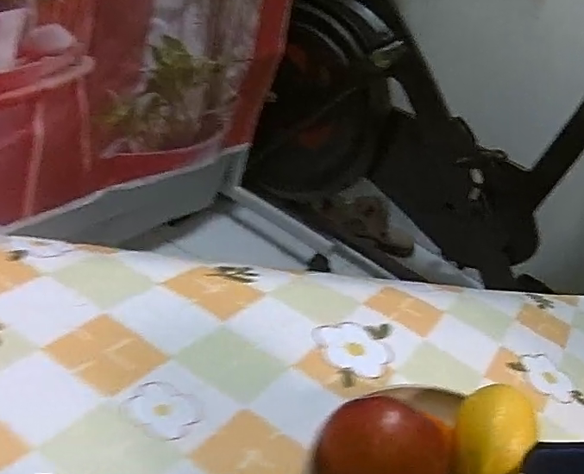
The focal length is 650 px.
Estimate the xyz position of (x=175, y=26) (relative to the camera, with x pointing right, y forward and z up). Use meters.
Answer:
(-0.176, 1.021, 0.352)

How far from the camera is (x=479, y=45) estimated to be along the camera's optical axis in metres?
1.447

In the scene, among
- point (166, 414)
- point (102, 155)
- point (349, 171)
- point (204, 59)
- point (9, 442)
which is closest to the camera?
point (9, 442)

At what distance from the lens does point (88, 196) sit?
3.422 feet

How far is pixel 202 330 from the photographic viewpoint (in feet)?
1.347

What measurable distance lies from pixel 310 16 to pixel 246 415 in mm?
1129

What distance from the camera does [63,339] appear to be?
364mm

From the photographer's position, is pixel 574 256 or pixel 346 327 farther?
pixel 574 256

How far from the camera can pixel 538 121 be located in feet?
4.659

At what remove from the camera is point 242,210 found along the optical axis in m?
1.508

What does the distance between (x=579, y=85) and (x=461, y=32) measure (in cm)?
30.3

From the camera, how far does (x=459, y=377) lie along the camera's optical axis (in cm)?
45.7

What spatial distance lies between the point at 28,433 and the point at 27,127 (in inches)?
25.65

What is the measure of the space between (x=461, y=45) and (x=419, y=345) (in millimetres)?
1171

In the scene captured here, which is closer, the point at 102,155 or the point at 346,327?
the point at 346,327

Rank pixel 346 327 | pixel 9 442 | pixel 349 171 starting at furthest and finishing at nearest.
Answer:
pixel 349 171
pixel 346 327
pixel 9 442

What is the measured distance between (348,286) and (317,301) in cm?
4.5

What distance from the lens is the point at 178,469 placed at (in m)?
0.311

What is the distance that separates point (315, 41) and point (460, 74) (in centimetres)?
38.1

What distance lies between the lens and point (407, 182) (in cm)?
139.2

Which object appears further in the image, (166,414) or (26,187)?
(26,187)

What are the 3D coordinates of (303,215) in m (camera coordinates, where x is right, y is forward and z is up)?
(0.027, 1.521, 0.052)

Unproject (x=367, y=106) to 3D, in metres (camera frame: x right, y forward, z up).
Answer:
(0.166, 1.349, 0.276)
